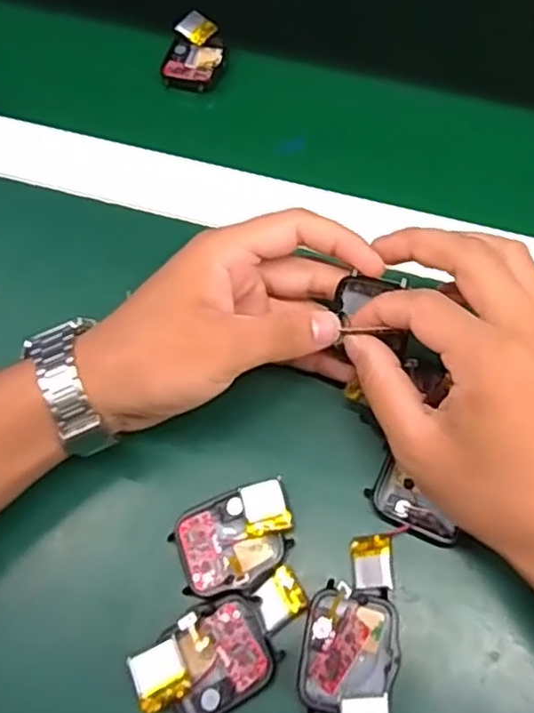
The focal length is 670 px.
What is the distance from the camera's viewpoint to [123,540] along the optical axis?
327 millimetres

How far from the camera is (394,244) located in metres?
0.289

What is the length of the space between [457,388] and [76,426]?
15.4cm

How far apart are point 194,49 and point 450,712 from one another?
0.393 meters

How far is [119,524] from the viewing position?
0.331m

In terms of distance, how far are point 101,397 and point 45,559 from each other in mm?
84

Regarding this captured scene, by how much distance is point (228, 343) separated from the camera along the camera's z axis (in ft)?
0.924

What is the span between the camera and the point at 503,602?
0.997 ft

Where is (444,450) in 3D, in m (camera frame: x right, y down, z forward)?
(0.069, 0.033, 0.258)

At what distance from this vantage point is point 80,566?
0.323 metres

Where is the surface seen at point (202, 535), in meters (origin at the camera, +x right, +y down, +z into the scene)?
(-0.025, 0.074, 0.317)

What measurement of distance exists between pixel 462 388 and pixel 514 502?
0.148 feet

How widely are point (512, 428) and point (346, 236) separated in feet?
0.353

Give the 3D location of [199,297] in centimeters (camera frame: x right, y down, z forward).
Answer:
(-2.6, -2.8, 28.9)

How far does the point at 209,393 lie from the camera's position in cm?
29.0

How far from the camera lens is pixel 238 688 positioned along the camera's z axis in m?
0.296

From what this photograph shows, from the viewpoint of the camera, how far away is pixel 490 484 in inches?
9.90
